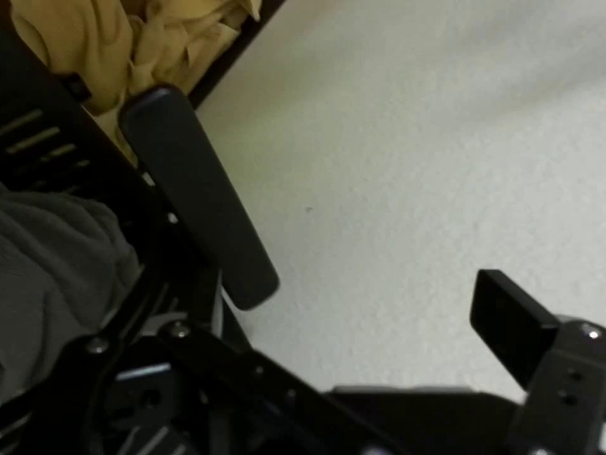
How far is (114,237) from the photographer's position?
553mm

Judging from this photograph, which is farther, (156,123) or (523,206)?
(523,206)

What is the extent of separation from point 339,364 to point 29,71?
0.443 metres

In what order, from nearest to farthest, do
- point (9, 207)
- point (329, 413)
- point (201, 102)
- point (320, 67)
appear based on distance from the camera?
1. point (329, 413)
2. point (9, 207)
3. point (320, 67)
4. point (201, 102)

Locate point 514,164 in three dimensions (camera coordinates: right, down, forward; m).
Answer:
(0.223, -0.067, 0.513)

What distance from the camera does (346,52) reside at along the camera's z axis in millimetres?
791

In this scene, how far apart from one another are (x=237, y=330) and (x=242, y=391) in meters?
0.334

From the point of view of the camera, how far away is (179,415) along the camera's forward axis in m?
0.113

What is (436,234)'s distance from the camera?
52.0 cm

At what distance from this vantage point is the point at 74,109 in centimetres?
48.5

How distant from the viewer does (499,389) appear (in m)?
0.414

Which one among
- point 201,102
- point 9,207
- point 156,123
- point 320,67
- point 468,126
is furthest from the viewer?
point 201,102

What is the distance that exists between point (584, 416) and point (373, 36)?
2.522ft

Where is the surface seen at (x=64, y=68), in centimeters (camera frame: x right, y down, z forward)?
(-44.5, -29.7, 83.2)

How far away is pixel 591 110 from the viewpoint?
1.631ft

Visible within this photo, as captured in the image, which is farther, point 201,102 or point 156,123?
point 201,102

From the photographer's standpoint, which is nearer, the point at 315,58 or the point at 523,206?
the point at 523,206

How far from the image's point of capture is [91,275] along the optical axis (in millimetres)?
509

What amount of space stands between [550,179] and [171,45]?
0.769 metres

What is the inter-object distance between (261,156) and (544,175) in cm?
42.9

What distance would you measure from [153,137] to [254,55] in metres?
0.711

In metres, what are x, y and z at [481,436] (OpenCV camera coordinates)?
(0.032, 0.038, 0.087)

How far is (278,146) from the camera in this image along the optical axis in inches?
30.05
